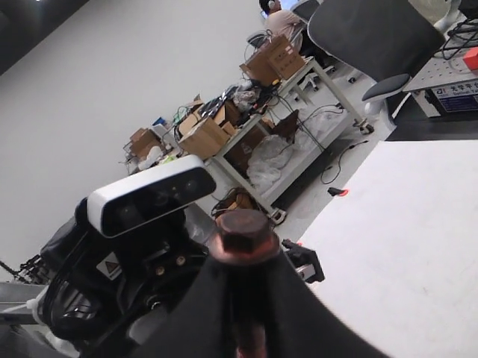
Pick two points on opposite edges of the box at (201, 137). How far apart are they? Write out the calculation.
Actual size ≈ 19.1 cm
Edge pixels: (192, 129), (216, 152)
Size in the image = √((216 - 192)² + (152 - 129)²) = 33 px
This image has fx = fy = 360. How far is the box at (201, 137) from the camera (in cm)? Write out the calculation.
Depth = focal length · actual size / size in the image = 360 · 19.1 / 33 = 208.4 cm
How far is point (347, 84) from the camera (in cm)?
317.5
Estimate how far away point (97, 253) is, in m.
0.243
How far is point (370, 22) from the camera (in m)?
1.425
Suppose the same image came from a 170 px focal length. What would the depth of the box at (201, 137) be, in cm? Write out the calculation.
Depth = focal length · actual size / size in the image = 170 · 19.1 / 33 = 98.4 cm
